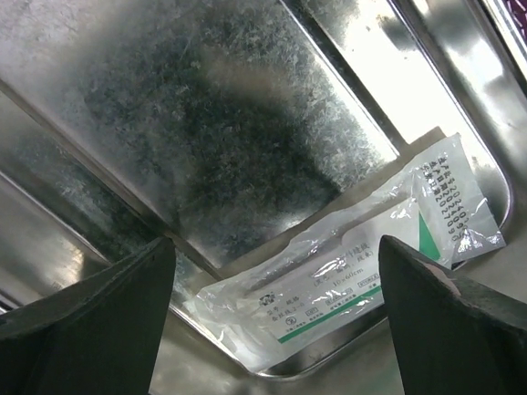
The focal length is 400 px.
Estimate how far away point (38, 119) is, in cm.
13.3
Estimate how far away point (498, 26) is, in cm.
9.6
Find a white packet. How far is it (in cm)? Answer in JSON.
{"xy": [266, 311], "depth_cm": 16.5}
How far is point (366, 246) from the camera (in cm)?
15.7
